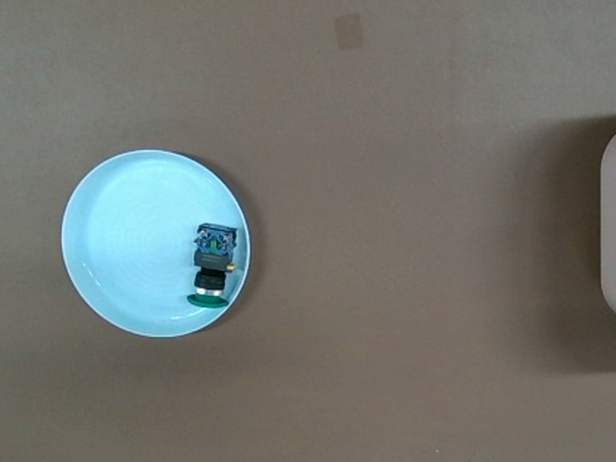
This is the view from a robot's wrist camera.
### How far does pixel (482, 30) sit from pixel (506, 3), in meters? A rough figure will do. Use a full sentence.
As the crow flies, pixel (506, 3) to pixel (482, 30) is 0.03 m.

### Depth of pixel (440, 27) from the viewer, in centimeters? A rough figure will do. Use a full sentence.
In camera coordinates, pixel (440, 27) has a depth of 53 cm.

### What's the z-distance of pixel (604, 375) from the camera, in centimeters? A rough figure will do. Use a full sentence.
Pixel (604, 375) sits 56 cm from the camera.

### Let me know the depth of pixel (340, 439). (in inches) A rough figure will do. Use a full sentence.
Along the camera's viewing axis, pixel (340, 439) is 24 in out.

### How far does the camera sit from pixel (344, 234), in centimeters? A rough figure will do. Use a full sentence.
Relative to the camera, pixel (344, 234) sits at a depth of 56 cm.

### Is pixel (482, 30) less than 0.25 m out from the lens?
no

